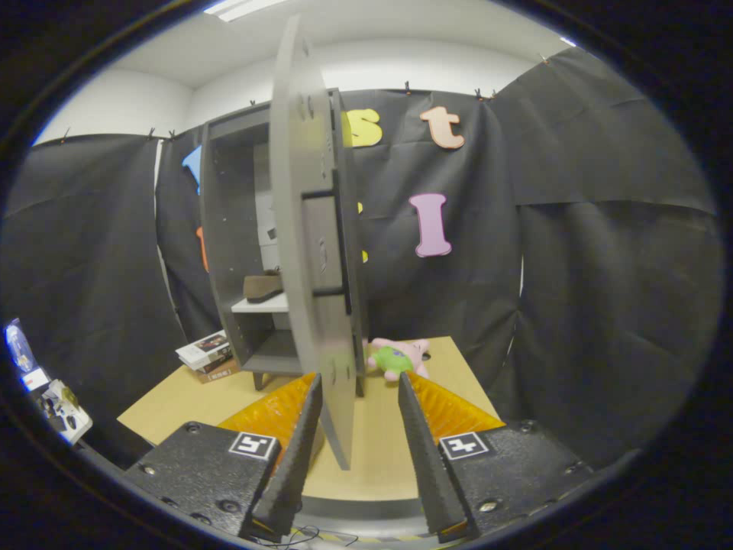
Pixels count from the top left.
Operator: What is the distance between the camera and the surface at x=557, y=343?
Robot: approximately 77.5cm
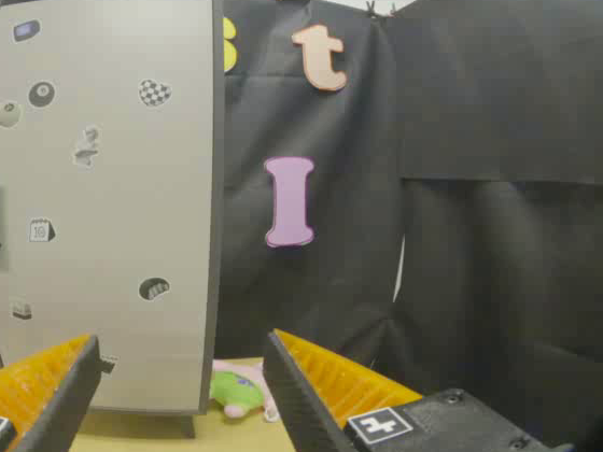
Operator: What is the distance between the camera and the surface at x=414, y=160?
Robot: approximately 127.9cm
